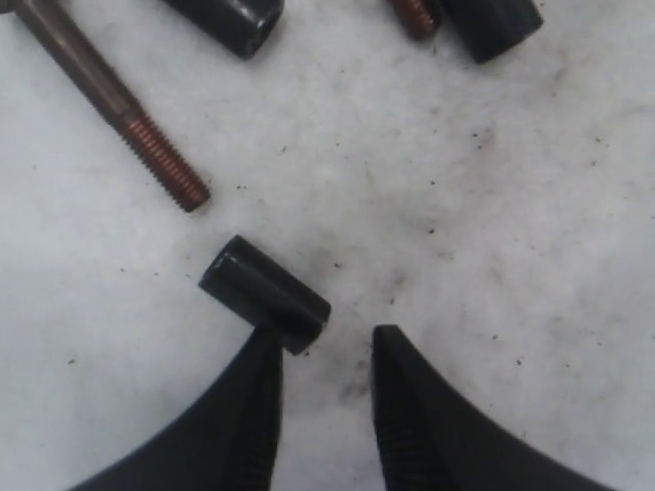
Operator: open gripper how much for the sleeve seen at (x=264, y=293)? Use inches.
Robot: ~0.7 in
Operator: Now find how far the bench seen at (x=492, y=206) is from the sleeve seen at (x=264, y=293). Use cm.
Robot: ~6.8 cm
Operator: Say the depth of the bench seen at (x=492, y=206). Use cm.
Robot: ~14.2 cm
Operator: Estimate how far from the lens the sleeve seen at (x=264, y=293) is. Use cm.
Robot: ~13.2 cm
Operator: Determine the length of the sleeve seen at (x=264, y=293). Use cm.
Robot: ~3.4 cm
